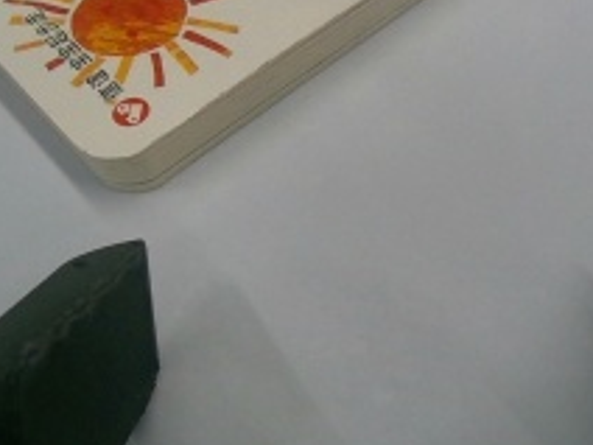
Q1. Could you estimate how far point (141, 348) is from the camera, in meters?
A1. 0.087

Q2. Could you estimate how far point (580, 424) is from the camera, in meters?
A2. 0.091

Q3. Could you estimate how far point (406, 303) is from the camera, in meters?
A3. 0.104

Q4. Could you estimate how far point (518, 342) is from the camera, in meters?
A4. 0.099

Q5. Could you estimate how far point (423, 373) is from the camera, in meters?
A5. 0.098

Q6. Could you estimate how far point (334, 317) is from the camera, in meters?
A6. 0.104

